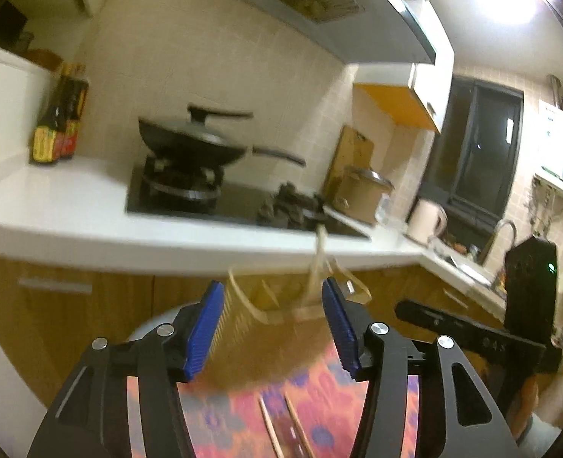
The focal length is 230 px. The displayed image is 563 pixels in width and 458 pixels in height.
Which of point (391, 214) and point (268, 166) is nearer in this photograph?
point (268, 166)

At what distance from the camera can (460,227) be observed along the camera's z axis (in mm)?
1280

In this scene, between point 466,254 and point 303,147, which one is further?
point 466,254

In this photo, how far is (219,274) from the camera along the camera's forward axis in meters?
0.369

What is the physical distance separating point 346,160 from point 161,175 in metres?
0.992

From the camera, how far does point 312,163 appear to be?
114.3cm

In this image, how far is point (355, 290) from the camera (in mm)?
304

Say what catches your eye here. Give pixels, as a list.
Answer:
- sink (465, 268)

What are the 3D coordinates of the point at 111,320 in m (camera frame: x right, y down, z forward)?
(-0.292, 0.159, 0.299)

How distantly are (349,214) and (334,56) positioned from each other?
0.814 metres

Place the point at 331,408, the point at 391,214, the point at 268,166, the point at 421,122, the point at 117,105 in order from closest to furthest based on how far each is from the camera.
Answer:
1. the point at 331,408
2. the point at 117,105
3. the point at 268,166
4. the point at 421,122
5. the point at 391,214

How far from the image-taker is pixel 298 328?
0.214m

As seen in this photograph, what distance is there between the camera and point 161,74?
23.81 inches

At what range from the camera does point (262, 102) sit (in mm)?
866

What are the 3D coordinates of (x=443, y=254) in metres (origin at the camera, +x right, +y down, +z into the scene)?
(0.936, 0.147, 1.102)

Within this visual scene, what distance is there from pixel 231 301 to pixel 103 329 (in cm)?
30.4

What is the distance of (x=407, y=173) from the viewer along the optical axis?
135.1 cm

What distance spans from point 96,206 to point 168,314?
0.729 ft
